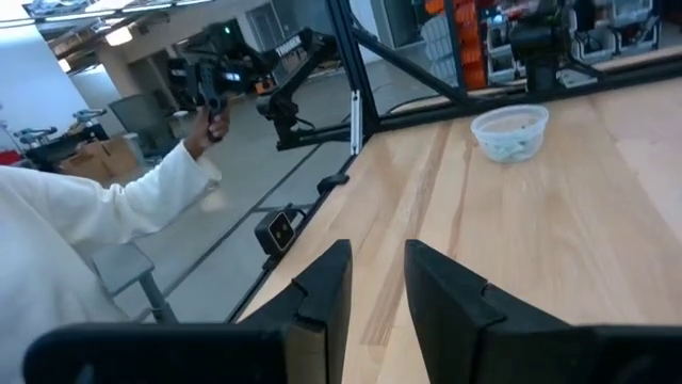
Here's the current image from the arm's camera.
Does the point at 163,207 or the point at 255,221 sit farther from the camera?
That's the point at 255,221.
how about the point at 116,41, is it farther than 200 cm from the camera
Yep.
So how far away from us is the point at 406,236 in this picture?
The camera is 43 cm from the point at 406,236.
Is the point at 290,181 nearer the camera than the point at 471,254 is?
Nope.
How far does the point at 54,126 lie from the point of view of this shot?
Around 424 cm.
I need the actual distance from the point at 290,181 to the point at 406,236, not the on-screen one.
Just about 275 cm.
